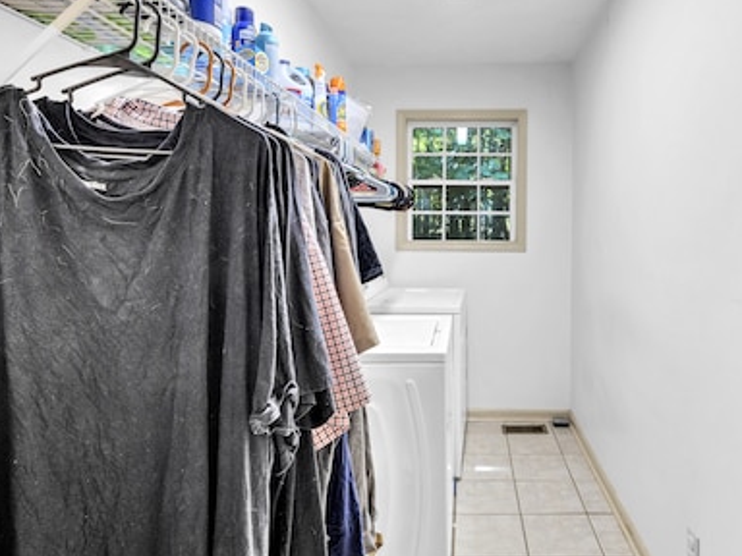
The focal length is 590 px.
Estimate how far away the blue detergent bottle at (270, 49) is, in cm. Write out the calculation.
Edge pixels: (265, 22), (271, 80)
Physical size ≈ 16.3 cm
Size in the image = √((271 - 265)² + (80 - 22)²) = 58 px
Depth = focal length × physical size / size in the image = 590 × 16.3 / 58 = 165.8 cm
